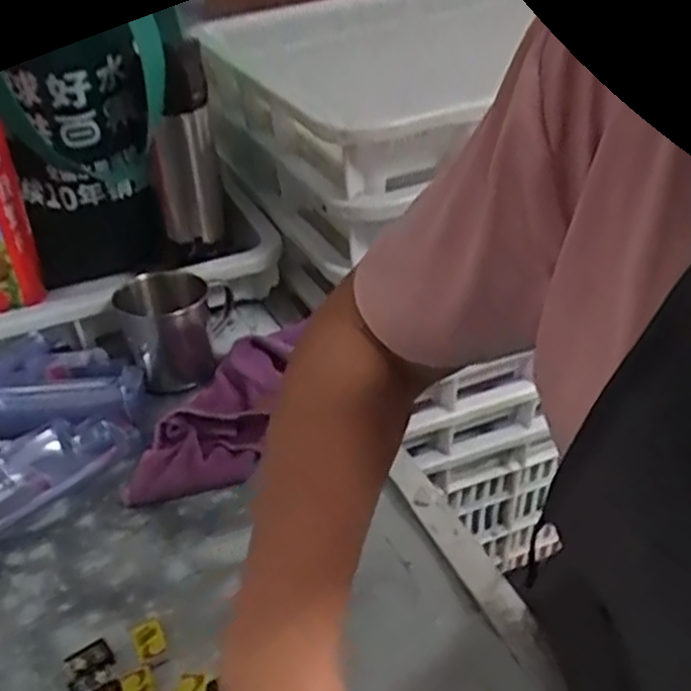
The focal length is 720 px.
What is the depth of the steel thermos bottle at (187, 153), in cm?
62.7
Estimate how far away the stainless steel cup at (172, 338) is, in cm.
65.4
